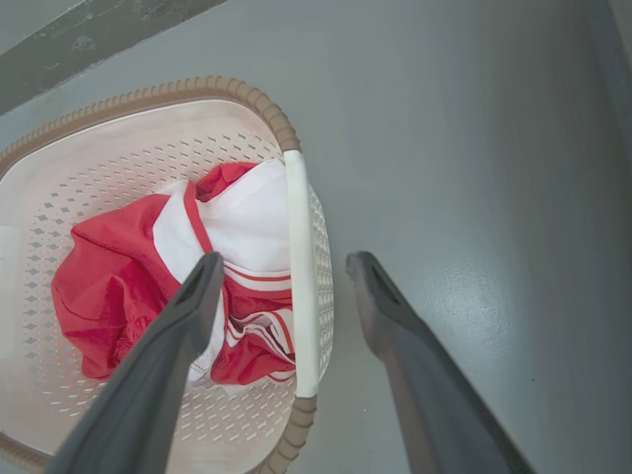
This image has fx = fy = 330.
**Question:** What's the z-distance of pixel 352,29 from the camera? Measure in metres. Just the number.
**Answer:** 0.301

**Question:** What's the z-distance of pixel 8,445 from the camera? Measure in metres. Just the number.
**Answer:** 0.173

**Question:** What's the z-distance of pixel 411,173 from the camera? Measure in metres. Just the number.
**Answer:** 0.274

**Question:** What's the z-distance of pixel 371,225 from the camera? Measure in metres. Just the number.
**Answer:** 0.275

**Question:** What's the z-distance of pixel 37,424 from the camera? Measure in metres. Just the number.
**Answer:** 0.207

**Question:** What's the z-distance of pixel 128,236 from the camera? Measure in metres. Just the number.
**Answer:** 0.238

